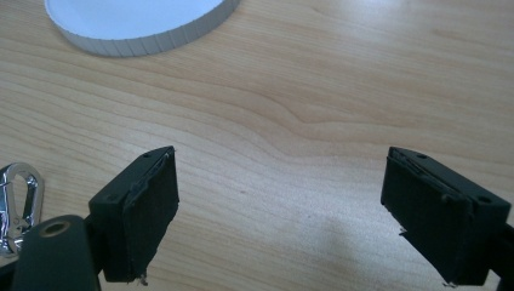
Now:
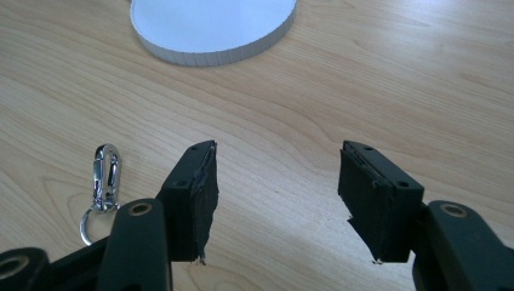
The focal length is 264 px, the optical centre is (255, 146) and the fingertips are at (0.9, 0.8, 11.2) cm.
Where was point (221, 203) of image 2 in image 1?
[177, 215]
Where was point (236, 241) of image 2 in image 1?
[197, 262]
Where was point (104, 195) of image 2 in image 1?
[15, 232]
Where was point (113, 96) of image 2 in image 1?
[30, 103]
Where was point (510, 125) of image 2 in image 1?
[494, 79]
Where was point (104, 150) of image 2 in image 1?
[10, 172]
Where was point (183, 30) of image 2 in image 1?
[112, 16]
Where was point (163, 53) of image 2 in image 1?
[90, 45]
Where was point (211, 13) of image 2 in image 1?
out of view
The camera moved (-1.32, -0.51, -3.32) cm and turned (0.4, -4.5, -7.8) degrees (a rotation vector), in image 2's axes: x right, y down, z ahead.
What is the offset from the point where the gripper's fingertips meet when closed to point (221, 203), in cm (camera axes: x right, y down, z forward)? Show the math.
Same point in image 1: (177, 215)
Lens distortion: small
Without the rotation = (177, 215) rotated by (-0.4, 4.5, 7.8) degrees = (190, 206)
Shift in x = 190 - 221 = -31 px
Pixels from centre = 190 - 255 = -65 px
Depth = (focal length * move right - pixels from centre * move ahead) / shift = (264 * (-1.32) - (-65) * (-3.32)) / (-31) = (-348.48 - 215.8) / (-31) = -564.28 / (-31) = 18.2 cm
Right of the camera = (x - centre x) * depth / focal length = (221 - 255) * 18.2 / 264 = -2.3 cm
Down from the camera = (y - centre y) * depth / focal length = (203 - 146) * 18.2 / 264 = 3.9 cm
From the fingertips = (right, down, depth) - fingertips = (-2.3, 3.9, 18.2) - (0.9, 0.8, 11.2) = (-3.2, 3.1, 7.0) cm
Would closing now pinch that exact spot? no
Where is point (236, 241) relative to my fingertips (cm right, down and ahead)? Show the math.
Same point in image 1: (197, 262)
Lens distortion: small
Without the rotation = (197, 262) rotated by (-0.4, 4.5, 7.8) degrees = (203, 255)
Shift in x = 203 - 236 = -33 px
Pixels from centre = 203 - 255 = -52 px
Depth = (focal length * move right - pixels from centre * move ahead) / shift = (264 * (-1.32) - (-52) * (-3.32)) / (-33) = (-348.48 - 172.64) / (-33) = -521.12 / (-33) = 15.8 cm
Right of the camera = (x - centre x) * depth / focal length = (236 - 255) * 15.8 / 264 = -1.1 cm
Down from the camera = (y - centre y) * depth / focal length = (241 - 146) * 15.8 / 264 = 5.7 cm
From the fingertips = (right, down, depth) - fingertips = (-1.1, 5.7, 15.8) - (0.9, 0.8, 11.2) = (-2.0, 4.9, 4.6) cm
Would closing now pinch that exact spot? no
